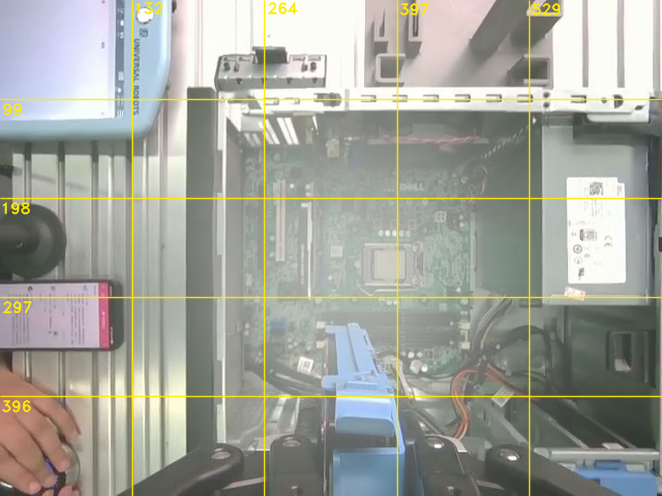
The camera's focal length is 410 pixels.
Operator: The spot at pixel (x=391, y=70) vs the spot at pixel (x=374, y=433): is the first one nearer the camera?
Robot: no
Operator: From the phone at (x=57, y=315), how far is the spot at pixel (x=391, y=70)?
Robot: 45.2 cm
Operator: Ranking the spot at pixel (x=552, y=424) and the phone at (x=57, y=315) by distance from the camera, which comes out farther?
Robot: the phone at (x=57, y=315)
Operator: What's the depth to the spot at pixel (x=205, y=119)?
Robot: 28.8 cm
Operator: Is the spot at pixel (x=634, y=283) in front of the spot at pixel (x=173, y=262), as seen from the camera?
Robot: yes
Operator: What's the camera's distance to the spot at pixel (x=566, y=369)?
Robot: 43.4 cm
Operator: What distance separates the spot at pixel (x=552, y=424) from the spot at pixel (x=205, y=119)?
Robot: 37.9 cm
